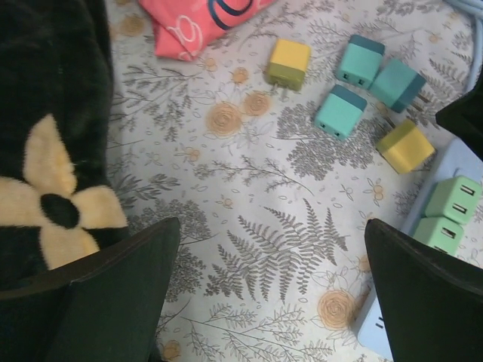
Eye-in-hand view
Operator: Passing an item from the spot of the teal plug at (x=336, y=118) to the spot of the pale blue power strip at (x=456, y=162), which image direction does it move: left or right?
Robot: Right.
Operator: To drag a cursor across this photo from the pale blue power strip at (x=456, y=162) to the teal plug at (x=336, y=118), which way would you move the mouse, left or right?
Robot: Left.
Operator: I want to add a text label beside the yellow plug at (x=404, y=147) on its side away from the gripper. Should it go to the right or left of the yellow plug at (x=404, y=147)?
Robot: Right.
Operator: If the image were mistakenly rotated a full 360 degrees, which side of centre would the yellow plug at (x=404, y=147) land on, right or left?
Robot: Right.
